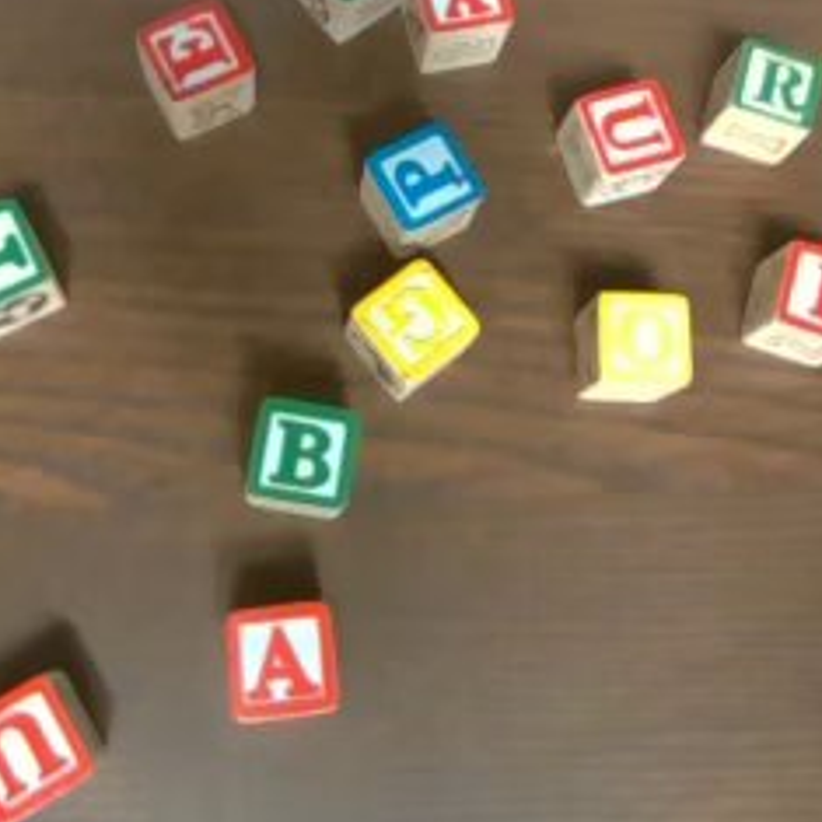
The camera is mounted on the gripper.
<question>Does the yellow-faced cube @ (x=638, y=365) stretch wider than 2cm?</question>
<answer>Yep</answer>
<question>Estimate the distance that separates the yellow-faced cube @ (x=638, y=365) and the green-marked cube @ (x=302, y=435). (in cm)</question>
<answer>10.8</answer>
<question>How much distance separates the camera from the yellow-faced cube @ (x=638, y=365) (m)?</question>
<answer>0.360</answer>
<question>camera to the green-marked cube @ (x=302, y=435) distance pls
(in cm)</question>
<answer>34.2</answer>
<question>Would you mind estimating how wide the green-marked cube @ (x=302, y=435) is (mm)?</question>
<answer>30</answer>
